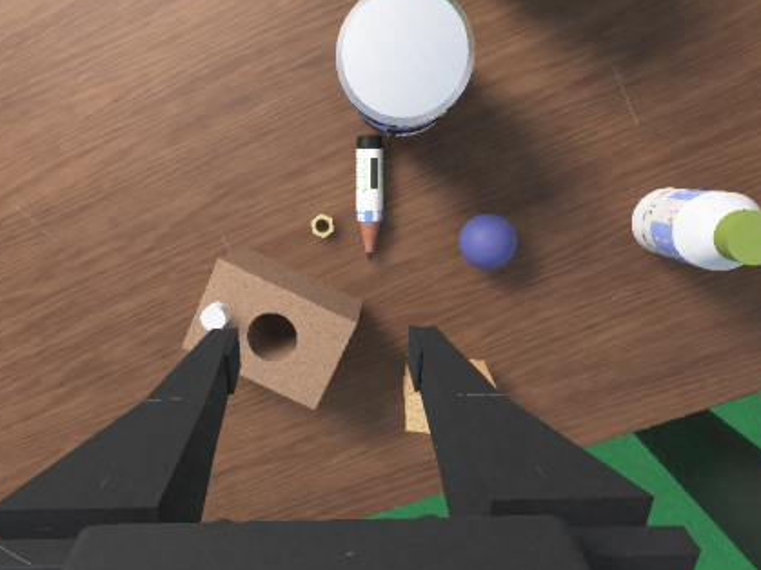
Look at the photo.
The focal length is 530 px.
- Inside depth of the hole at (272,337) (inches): 2
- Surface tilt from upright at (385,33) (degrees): 90
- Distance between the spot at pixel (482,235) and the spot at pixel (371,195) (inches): 3
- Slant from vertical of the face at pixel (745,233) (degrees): 90
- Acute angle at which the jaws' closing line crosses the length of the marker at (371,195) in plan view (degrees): 90
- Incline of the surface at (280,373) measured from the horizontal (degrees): 0
